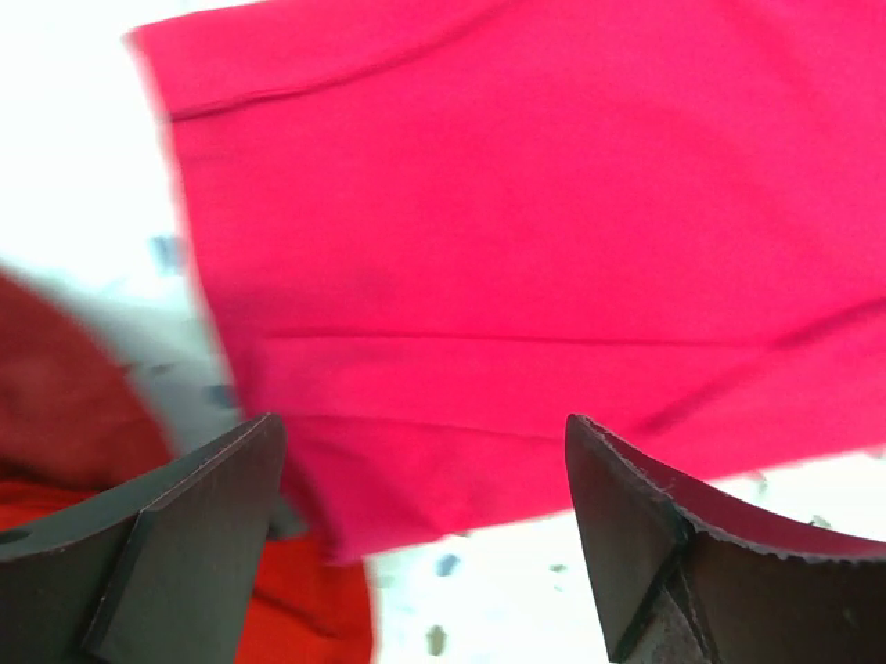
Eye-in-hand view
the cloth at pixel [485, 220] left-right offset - right: 2.5 centimetres
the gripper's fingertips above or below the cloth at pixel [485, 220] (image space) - below
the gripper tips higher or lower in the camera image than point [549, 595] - higher
